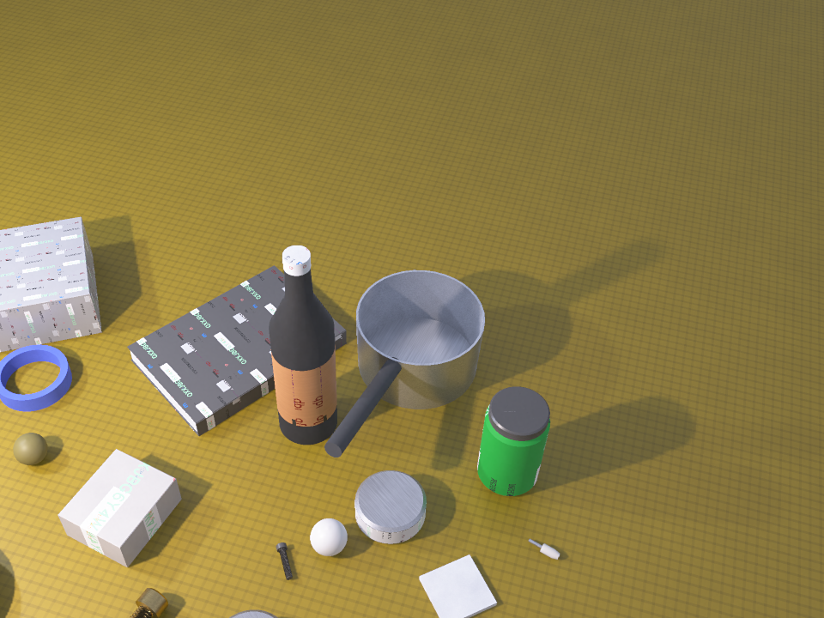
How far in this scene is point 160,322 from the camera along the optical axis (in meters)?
1.338

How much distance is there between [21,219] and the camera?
1.473 metres

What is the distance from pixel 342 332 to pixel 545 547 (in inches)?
15.91

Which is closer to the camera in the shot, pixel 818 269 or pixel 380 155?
pixel 818 269

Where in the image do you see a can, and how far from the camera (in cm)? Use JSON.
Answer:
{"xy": [390, 506], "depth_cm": 110.8}

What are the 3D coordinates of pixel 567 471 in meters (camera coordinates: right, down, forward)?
(0.198, 0.206, 1.192)

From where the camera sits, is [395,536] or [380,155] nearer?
[395,536]

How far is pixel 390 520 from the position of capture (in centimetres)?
109.5

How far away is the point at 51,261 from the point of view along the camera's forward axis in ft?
4.267

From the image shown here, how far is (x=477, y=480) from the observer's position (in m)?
1.178

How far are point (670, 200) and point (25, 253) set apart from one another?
3.307ft

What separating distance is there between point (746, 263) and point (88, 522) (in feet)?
3.361

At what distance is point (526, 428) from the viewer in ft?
3.520

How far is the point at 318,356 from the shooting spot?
108.5 centimetres

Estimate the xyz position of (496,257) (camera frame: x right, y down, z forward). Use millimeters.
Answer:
(131, -80, 1455)

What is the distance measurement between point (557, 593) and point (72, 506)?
0.565 meters

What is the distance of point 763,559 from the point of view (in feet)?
3.669

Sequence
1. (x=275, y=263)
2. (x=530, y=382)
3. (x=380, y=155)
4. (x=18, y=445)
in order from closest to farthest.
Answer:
(x=18, y=445)
(x=530, y=382)
(x=275, y=263)
(x=380, y=155)
